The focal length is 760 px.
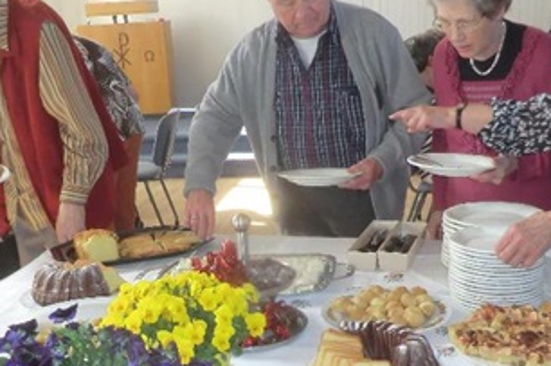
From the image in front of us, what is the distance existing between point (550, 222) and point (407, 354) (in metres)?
0.49

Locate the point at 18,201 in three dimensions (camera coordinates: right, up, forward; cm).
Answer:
(-77, -6, 230)

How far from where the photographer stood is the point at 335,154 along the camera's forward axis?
101 inches

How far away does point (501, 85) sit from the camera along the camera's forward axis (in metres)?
2.22

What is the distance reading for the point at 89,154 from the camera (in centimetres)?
215

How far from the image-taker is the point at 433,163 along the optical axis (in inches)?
81.9

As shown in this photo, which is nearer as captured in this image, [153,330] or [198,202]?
[153,330]

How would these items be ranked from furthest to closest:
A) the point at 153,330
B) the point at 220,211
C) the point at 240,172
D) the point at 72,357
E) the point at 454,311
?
the point at 240,172, the point at 220,211, the point at 454,311, the point at 153,330, the point at 72,357

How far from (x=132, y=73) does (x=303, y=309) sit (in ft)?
21.2

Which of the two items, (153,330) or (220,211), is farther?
(220,211)

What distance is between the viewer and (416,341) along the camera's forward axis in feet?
4.41

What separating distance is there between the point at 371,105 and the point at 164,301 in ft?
4.92

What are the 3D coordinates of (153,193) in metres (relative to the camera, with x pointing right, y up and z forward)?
(-1.10, -0.10, 6.93)

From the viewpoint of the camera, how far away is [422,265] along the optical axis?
78.0 inches

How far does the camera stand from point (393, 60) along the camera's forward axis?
2.51 m

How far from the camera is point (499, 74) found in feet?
7.33

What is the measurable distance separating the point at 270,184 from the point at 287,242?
1.53ft

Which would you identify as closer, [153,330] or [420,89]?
[153,330]

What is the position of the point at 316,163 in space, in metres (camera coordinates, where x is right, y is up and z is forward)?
(0.14, 0.07, 2.59)

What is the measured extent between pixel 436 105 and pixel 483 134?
425 mm

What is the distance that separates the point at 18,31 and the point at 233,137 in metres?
0.81

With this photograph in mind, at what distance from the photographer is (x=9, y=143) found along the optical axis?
88.7 inches

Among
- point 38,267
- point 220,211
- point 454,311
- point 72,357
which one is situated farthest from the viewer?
point 220,211
